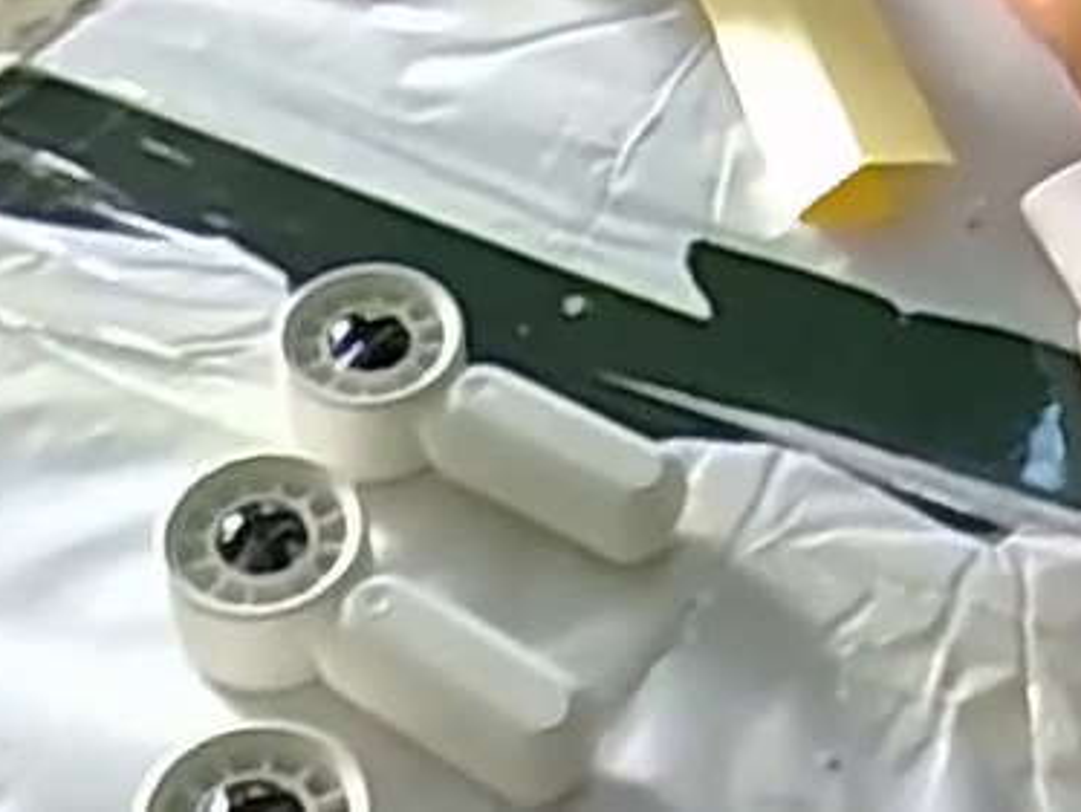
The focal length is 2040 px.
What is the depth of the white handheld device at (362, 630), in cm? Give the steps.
Edge pixels: (160, 533), (582, 702)
Physical span ≈ 10.3 cm
Span in pixels = √((582 − 160)² + (702 − 533)²) = 455 px
Distance from the camera = focal length × physical span / span in pixels = 2040 × 10.3 / 455 = 46.2 cm
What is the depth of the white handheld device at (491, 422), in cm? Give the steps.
Edge pixels: (283, 311), (670, 544)
Physical span ≈ 11.4 cm
Span in pixels = √((670 − 283)² + (544 − 311)²) = 452 px
Distance from the camera = focal length × physical span / span in pixels = 2040 × 11.4 / 452 = 51.5 cm
